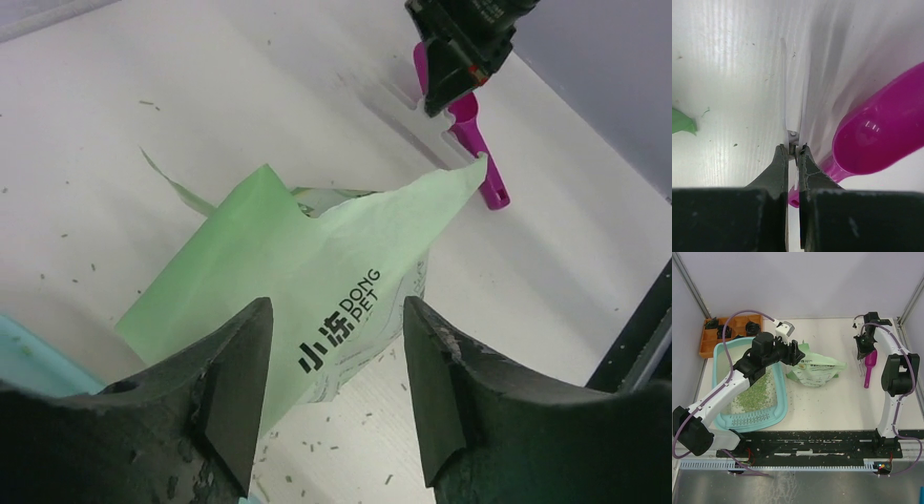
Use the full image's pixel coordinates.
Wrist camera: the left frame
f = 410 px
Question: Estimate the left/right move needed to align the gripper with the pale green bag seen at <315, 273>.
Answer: Left by 1.1 cm.

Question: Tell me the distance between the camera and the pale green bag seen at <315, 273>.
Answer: 20.5 cm.

